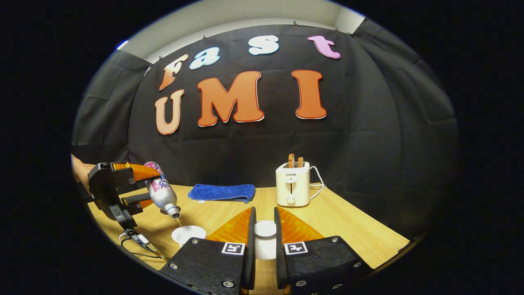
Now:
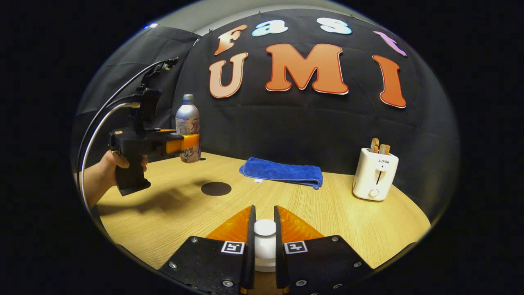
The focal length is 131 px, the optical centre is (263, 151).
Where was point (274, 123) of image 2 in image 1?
[208, 154]
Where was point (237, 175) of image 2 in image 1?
[186, 199]
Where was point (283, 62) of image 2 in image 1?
[210, 97]
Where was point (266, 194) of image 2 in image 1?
[205, 211]
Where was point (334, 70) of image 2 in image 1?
[251, 99]
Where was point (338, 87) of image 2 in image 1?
[255, 114]
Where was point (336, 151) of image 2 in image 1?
[262, 169]
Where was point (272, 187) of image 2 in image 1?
[211, 205]
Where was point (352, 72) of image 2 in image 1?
[269, 97]
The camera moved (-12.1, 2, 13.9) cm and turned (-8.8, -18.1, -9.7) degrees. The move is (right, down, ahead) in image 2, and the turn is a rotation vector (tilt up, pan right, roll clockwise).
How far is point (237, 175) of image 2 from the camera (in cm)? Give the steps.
In image 1: (186, 199)
Lens distortion: too large to triangulate
Estimated depth ≈ 52.3 cm
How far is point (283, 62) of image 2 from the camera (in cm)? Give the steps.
In image 1: (210, 97)
Lens distortion: too large to triangulate
Estimated depth ≈ 49.0 cm
